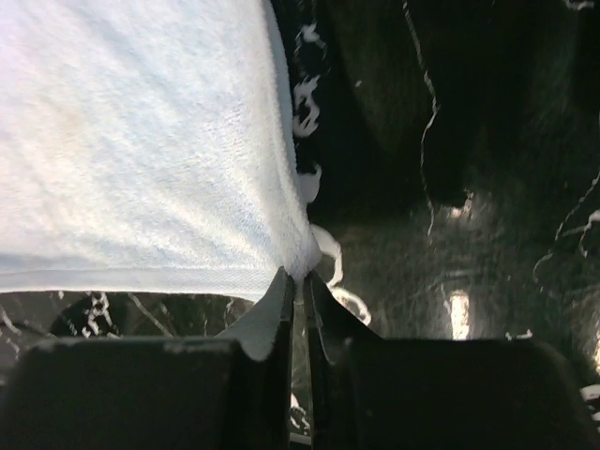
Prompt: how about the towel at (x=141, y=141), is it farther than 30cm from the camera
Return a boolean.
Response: false

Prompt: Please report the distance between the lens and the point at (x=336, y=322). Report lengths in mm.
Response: 89mm

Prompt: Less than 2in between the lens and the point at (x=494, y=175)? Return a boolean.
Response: false

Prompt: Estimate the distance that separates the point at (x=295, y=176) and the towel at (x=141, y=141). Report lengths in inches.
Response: 3in

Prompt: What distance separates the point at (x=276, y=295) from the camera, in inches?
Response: 4in

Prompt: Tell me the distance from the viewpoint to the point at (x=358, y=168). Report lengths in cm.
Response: 15cm

